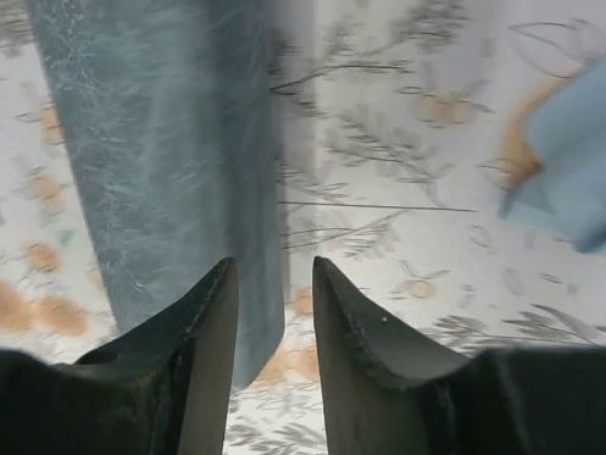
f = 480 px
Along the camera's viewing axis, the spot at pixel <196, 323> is 9.1 centimetres out.
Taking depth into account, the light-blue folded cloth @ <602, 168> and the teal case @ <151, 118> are 13.8 centimetres apart.
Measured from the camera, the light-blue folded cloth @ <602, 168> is 15.0 centimetres away.
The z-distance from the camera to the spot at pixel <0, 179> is 21.6 centimetres.
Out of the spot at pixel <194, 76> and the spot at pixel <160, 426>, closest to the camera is the spot at pixel <160, 426>.
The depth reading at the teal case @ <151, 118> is 13.8 centimetres.
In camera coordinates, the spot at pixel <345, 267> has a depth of 20.4 centimetres.
